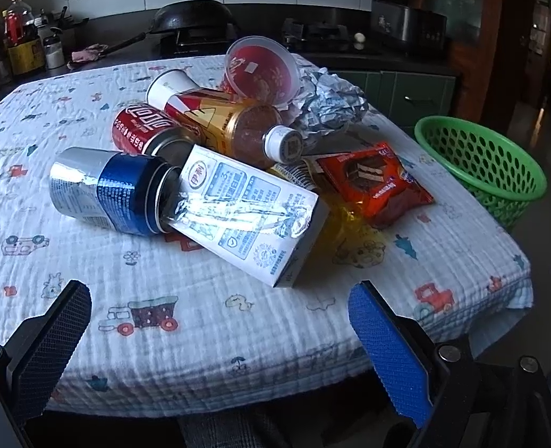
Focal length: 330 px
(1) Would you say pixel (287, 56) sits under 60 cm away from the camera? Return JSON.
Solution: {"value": true}
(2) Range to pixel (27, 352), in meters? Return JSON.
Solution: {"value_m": 0.062}
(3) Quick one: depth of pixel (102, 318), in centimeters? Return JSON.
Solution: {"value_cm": 19.6}
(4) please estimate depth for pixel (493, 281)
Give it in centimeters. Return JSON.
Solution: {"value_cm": 24.4}
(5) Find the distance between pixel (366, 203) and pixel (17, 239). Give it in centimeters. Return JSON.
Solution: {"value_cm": 31.7}
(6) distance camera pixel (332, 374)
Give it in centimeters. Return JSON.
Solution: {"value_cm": 21.8}
